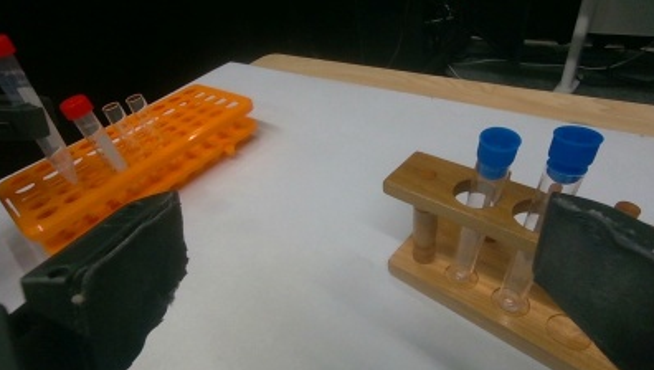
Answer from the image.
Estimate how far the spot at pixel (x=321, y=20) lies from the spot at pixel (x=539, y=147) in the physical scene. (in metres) Estimated: 1.432 m.
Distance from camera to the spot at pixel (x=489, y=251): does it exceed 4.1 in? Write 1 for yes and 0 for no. 1
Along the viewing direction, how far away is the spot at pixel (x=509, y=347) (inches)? Maybe 8.0 in.
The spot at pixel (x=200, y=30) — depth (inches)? About 49.3 in.
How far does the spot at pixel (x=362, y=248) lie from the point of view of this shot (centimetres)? 27.4 cm.
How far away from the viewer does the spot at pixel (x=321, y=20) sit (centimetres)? Looks like 156.8 cm.
